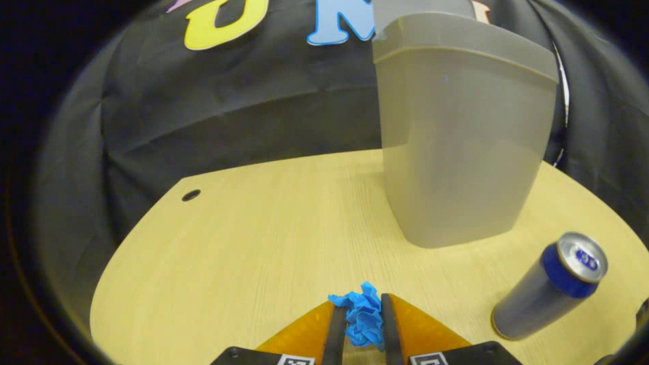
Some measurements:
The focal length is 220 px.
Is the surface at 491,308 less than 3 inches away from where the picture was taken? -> no
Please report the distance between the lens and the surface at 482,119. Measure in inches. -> 6.4 inches
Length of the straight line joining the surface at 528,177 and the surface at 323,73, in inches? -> 23.5 inches
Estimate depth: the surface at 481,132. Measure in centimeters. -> 16.8 centimeters
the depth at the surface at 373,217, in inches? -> 13.5 inches
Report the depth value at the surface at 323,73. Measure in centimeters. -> 58.1 centimeters
